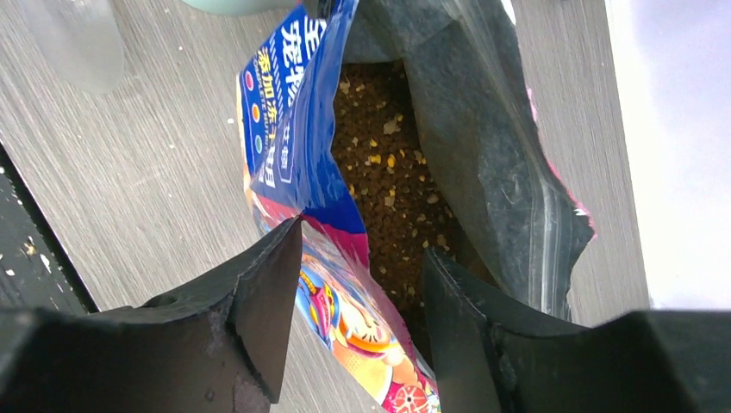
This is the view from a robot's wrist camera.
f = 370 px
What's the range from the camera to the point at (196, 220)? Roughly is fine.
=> Roughly 0.39 m.
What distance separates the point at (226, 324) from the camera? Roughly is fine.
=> Roughly 0.07 m.
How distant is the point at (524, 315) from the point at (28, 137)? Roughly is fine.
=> Roughly 0.44 m.
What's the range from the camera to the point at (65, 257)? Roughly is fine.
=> Roughly 0.36 m.
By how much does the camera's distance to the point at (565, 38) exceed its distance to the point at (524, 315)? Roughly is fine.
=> Roughly 0.41 m.
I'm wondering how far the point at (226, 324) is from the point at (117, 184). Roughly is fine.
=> Roughly 0.37 m.
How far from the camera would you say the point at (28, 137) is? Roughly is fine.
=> Roughly 0.33 m.
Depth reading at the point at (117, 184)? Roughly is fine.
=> Roughly 0.36 m.
